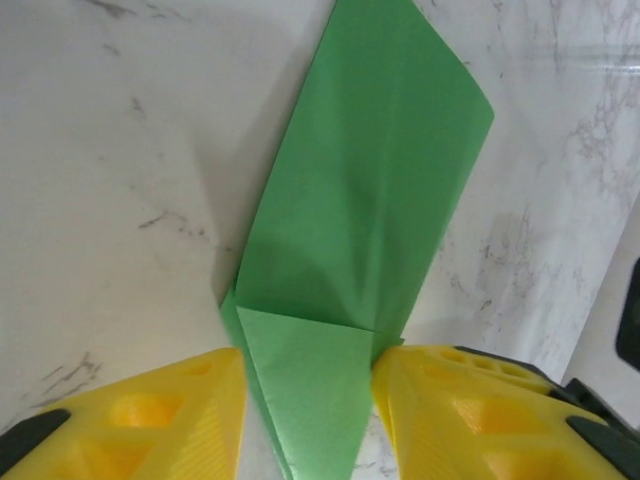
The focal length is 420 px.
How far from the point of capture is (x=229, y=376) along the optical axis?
79mm

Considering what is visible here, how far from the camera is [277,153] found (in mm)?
103

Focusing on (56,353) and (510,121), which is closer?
(56,353)

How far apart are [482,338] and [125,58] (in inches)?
10.08

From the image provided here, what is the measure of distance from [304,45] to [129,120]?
0.046 metres

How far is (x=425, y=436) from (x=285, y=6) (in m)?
0.092

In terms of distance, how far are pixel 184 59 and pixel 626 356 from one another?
17.9cm

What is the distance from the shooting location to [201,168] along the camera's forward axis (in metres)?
0.090

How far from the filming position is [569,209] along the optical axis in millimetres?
326

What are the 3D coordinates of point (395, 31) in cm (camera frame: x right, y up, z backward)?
(2.2, 6.0, -11.9)

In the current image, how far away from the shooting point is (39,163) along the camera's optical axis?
0.223 ft

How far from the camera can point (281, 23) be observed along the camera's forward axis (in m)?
0.093

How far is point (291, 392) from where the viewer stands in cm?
13.0

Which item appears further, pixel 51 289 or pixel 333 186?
pixel 333 186

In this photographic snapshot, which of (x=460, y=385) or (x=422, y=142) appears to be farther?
(x=422, y=142)

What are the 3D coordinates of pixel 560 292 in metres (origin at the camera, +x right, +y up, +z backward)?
(0.227, -0.050, -0.392)

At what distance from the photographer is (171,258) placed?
9.1cm

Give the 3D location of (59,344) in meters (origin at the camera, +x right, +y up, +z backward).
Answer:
(-0.051, -0.020, -0.079)

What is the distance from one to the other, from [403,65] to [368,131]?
2.4 centimetres

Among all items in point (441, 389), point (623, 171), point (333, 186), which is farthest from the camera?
point (623, 171)

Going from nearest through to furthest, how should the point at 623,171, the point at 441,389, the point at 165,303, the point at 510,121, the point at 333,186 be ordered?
1. the point at 441,389
2. the point at 165,303
3. the point at 333,186
4. the point at 510,121
5. the point at 623,171

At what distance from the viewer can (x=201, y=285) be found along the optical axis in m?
0.099
